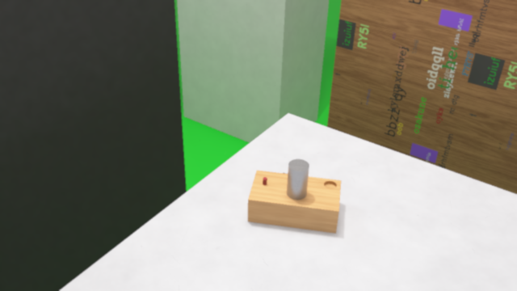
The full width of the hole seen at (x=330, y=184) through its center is 2.2 centimetres.
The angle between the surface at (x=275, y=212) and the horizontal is 90°.
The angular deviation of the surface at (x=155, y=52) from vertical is 0°.
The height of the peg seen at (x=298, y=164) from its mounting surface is 5.7 centimetres.
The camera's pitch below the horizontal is 34°.
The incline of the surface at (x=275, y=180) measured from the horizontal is 0°.
